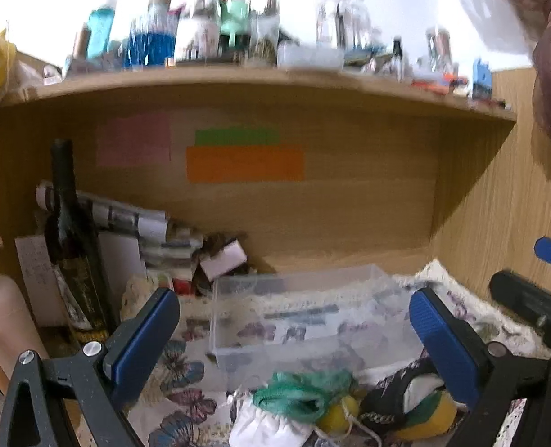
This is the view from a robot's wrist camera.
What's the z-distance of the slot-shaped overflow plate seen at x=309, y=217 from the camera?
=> I can't see the slot-shaped overflow plate here.
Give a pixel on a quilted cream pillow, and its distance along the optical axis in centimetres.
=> I can't answer that: there isn't a quilted cream pillow in the photo.
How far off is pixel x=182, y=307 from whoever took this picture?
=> 38.5 centimetres
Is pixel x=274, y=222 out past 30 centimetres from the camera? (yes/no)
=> yes
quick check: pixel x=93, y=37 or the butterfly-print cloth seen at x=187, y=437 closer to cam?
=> the butterfly-print cloth seen at x=187, y=437
